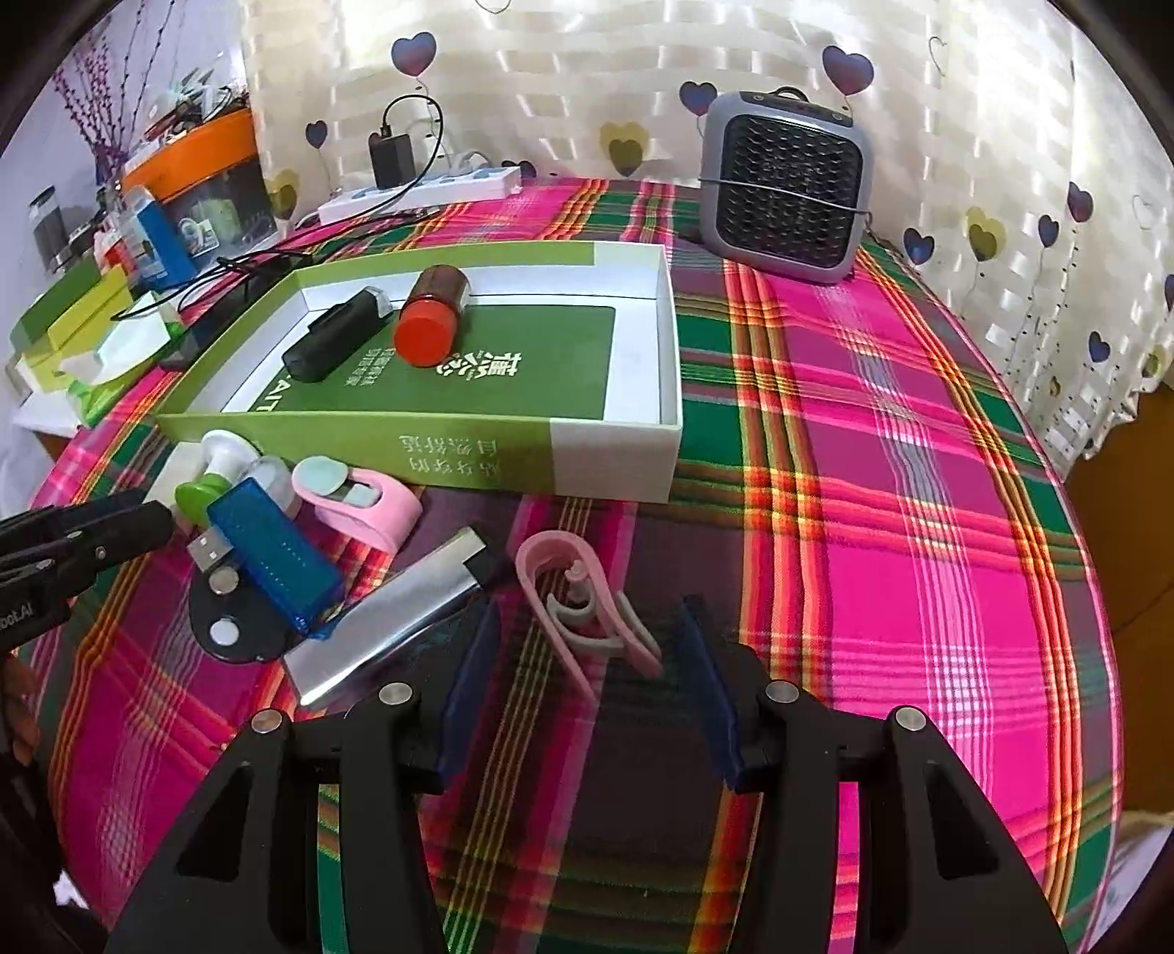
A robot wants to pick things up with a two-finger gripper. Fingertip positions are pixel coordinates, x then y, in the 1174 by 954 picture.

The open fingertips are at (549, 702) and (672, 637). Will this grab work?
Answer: Yes

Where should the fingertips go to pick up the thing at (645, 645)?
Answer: [[507, 658], [648, 581]]

